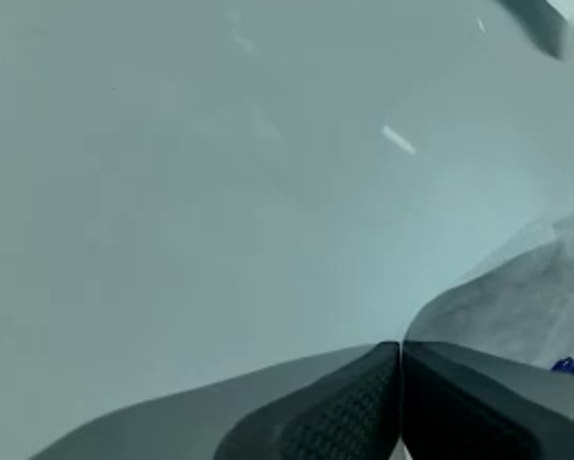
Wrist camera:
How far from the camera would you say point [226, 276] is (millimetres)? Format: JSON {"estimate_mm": 107}
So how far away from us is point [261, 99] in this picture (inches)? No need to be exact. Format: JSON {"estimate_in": 4}
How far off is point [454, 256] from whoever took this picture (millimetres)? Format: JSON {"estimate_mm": 132}
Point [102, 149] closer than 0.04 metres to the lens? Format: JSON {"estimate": false}
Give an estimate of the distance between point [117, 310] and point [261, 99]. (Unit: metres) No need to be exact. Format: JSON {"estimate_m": 0.08}
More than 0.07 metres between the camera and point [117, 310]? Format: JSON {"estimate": true}
